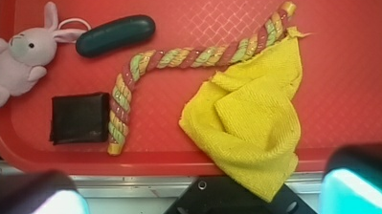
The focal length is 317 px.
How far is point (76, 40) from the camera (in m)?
0.272
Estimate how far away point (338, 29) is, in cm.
28.7
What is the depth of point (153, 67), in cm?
27.5
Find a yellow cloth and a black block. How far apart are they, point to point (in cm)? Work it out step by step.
Yellow cloth: pixel (246, 119), depth ≈ 25.9 cm
Black block: pixel (80, 118), depth ≈ 26.1 cm
Gap across the image ≈ 13.8 cm
Depth gap = 26.1 − 25.9 = 0.2 cm
Total distance = √(gap across the image² + depth gap²) = √(13.8² + 0.2²) = 13.8 cm
